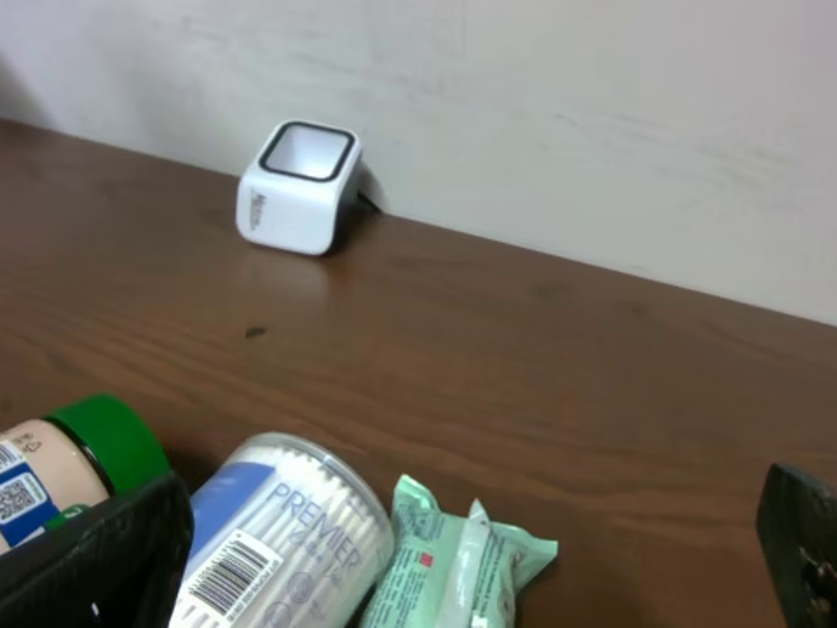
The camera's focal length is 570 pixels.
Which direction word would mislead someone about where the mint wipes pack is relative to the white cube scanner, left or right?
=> left
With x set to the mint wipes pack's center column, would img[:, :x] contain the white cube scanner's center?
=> yes
